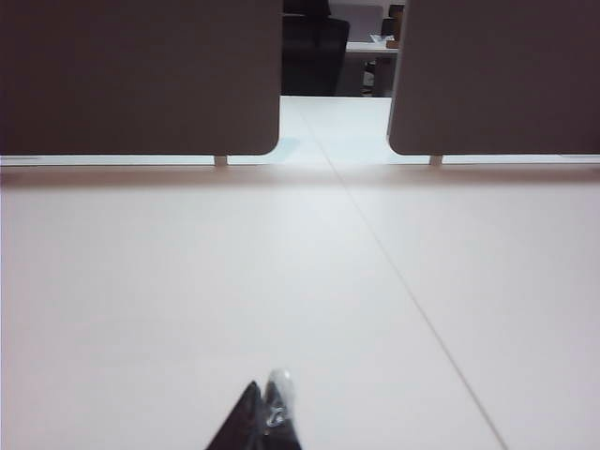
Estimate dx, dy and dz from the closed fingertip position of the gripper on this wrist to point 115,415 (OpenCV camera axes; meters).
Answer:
(-0.118, 0.091, 0.190)

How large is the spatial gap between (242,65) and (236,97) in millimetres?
51

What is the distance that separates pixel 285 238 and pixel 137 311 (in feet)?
0.654

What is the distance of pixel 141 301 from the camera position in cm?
39.9

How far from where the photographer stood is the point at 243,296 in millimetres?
413

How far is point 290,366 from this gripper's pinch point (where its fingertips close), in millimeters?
249

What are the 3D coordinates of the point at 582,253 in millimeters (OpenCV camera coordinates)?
(343, 37, 530)

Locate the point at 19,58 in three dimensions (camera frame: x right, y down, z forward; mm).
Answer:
(-424, -244, 631)

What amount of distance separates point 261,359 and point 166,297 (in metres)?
0.123

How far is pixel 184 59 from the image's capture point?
0.667 meters

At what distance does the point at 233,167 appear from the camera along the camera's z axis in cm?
76.0

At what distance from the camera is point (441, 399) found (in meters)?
0.312

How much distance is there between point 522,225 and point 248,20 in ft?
1.652

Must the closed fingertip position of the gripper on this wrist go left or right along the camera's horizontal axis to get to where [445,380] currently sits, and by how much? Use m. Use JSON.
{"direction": "right", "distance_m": 0.117}

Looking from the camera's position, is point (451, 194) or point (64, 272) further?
point (451, 194)

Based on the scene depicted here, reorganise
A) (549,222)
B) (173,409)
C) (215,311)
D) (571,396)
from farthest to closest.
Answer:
(549,222) → (215,311) → (571,396) → (173,409)

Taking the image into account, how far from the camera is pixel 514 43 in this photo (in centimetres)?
72.2

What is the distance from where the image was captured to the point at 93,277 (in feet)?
1.420

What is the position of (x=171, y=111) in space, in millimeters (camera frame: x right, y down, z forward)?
(-220, -185, 702)

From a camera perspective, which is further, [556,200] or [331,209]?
[556,200]

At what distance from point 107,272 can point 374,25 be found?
4715 millimetres

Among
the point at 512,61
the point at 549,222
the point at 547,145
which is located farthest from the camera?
the point at 547,145

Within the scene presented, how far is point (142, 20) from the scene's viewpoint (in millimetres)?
633

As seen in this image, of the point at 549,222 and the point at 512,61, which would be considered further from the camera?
the point at 512,61

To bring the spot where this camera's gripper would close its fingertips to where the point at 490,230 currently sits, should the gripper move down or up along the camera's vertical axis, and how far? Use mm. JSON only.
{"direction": "up", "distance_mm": 28}

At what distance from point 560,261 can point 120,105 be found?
26.22 inches

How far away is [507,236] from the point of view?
561 millimetres
